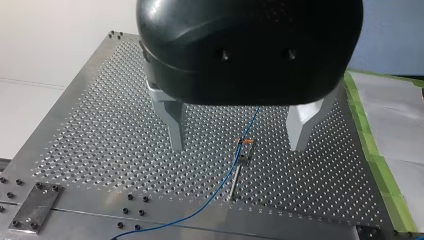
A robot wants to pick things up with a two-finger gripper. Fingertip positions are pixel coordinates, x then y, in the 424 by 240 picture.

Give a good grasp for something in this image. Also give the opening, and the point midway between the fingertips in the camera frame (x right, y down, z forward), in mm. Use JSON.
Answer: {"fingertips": [[232, 146], [258, 153]], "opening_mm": 49, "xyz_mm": [53, 36, 536]}

